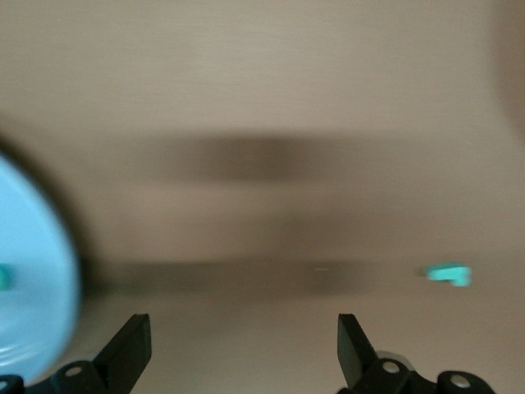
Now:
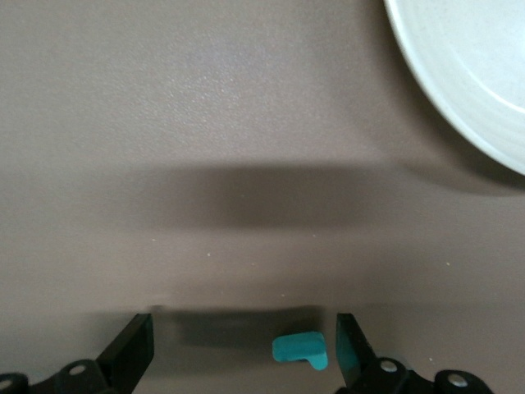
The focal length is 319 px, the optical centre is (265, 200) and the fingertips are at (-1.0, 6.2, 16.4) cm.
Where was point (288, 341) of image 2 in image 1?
[436, 268]
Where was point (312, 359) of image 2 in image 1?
[452, 279]
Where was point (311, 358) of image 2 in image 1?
[453, 278]
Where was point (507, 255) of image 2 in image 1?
out of view
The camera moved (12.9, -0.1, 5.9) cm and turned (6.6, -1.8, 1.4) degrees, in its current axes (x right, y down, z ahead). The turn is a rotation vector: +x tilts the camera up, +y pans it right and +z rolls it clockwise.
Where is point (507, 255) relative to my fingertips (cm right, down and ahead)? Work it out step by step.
Same point in image 1: out of view, so can't triangulate
Depth ~ 15.2 cm
Right of the camera ~ 11.7 cm
Down from the camera ~ 2.7 cm
Offset = (right, down, depth) - fingertips = (11.7, 2.7, 15.2) - (-1.0, 6.2, 16.4) = (12.7, -3.5, -1.2) cm
Between the fingers? no
